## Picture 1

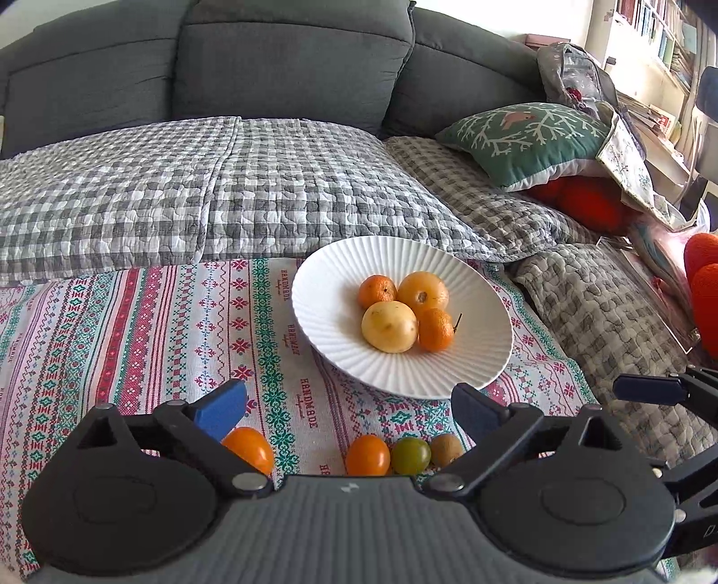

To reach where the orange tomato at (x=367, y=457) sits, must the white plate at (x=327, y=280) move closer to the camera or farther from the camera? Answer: closer
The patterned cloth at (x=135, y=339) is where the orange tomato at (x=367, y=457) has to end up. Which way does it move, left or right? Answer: left
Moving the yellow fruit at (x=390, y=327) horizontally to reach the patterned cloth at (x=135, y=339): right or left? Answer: left
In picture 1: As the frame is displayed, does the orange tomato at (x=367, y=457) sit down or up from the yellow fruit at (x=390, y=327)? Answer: down
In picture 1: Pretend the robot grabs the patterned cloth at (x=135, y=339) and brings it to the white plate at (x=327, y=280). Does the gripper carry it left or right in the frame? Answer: right
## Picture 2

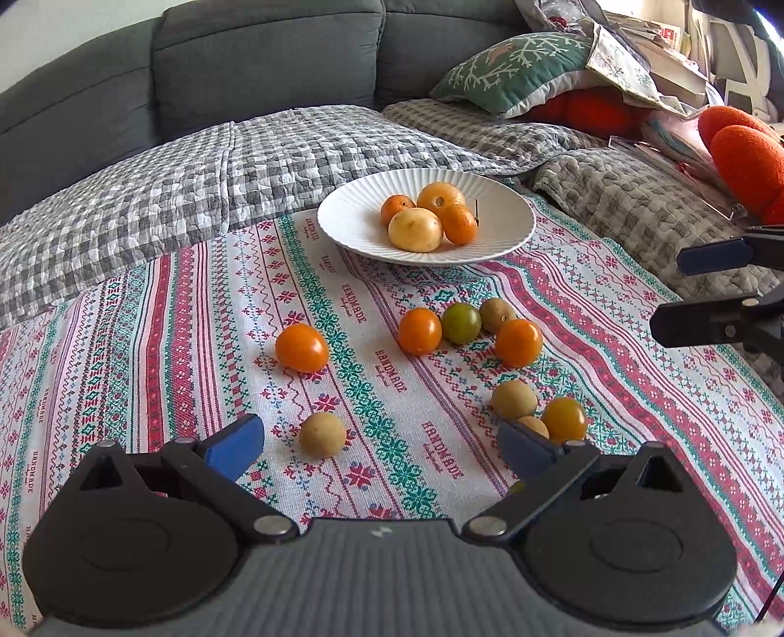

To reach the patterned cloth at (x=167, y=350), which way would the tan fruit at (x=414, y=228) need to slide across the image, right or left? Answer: left
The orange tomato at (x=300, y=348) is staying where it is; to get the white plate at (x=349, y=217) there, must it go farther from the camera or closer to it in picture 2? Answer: closer
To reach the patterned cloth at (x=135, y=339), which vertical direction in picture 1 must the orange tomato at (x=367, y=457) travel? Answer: up
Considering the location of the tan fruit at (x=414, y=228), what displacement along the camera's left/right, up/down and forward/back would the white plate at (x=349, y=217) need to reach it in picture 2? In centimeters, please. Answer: right 6.3; down 2.6; back 4.4
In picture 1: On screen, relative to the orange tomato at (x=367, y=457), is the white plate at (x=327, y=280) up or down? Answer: up
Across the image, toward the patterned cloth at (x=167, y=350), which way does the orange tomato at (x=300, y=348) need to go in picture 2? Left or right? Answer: left
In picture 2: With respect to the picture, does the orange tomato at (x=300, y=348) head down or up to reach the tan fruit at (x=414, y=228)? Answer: up
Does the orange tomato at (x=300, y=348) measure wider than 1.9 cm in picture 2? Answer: Yes
